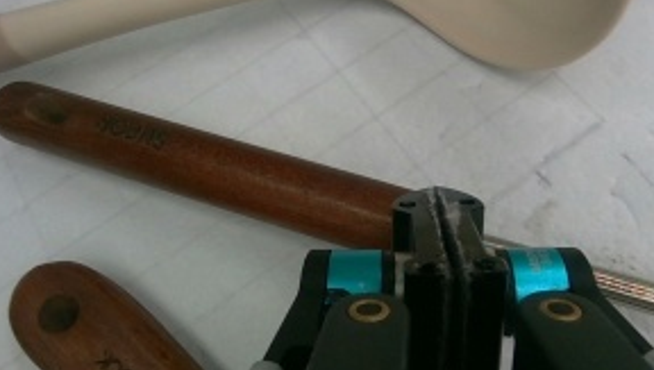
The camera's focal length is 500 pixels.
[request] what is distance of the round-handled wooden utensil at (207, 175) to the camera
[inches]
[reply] 5.0
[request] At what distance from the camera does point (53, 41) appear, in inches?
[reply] 5.9
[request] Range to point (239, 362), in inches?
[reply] 4.7
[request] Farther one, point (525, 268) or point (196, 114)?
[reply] point (196, 114)
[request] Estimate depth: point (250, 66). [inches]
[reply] 6.1
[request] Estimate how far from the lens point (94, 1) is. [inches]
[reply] 5.8
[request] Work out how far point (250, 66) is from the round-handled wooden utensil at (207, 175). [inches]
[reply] 1.8
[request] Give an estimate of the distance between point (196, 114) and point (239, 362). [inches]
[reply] 2.9
